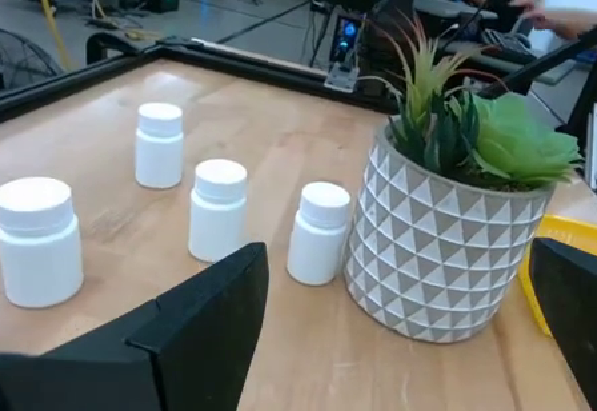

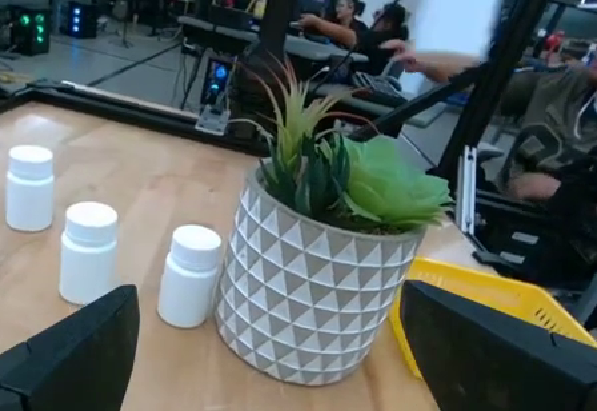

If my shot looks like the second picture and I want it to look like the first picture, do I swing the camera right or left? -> left
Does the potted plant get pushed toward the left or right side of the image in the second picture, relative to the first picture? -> left
